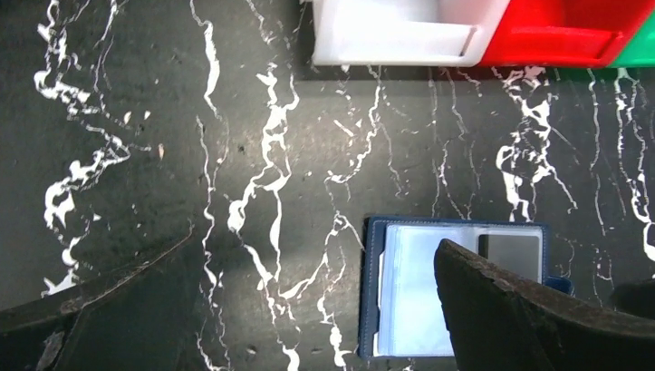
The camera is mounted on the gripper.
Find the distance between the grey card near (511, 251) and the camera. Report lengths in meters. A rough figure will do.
about 0.30 meters

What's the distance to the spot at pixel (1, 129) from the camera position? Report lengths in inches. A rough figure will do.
about 9 inches

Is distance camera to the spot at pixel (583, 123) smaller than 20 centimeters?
no

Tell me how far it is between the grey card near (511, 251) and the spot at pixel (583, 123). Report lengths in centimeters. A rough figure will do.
about 14 centimeters

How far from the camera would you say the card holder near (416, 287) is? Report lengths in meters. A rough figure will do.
about 0.28 meters

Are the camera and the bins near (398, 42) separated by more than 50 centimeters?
no

